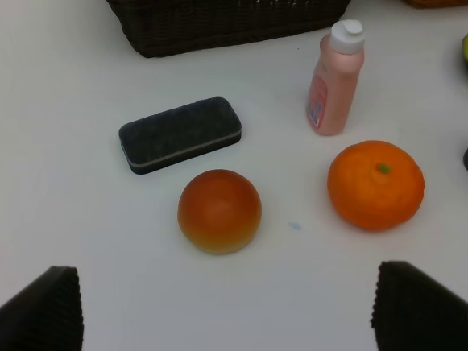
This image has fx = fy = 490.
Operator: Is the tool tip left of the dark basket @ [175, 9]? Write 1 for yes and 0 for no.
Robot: 0
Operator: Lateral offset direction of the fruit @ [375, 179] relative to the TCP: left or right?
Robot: right
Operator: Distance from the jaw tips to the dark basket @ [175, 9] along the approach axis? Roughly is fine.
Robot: 37 cm
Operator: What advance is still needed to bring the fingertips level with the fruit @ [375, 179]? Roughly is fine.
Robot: 22 cm
